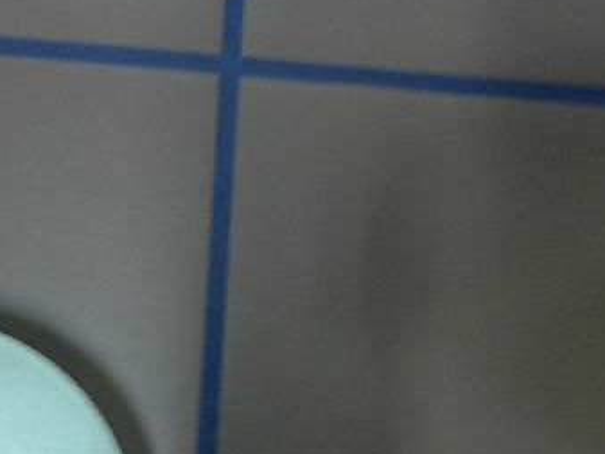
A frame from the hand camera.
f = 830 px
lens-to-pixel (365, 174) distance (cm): 41.2
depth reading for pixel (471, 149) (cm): 41.7
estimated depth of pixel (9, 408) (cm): 38.8
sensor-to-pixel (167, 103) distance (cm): 40.6
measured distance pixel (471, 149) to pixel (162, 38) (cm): 16.3
